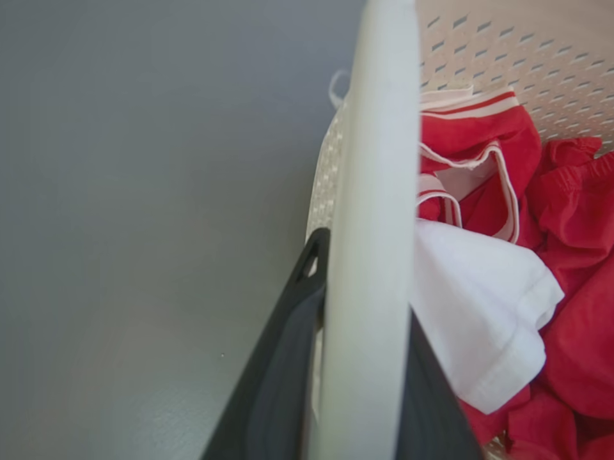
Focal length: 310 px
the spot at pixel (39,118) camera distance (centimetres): 18
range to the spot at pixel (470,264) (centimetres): 13
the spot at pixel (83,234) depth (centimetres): 18
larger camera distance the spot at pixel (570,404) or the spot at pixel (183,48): spot at pixel (183,48)
